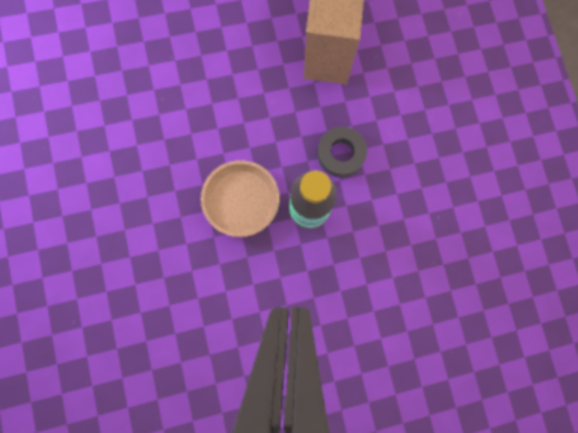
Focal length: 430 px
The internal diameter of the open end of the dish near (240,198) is 4 in.
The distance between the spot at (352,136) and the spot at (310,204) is 6 in.
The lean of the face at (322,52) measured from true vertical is 0°.
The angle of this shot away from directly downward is 9°.
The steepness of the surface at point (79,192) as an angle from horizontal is 0°.
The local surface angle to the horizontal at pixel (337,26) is 0°.
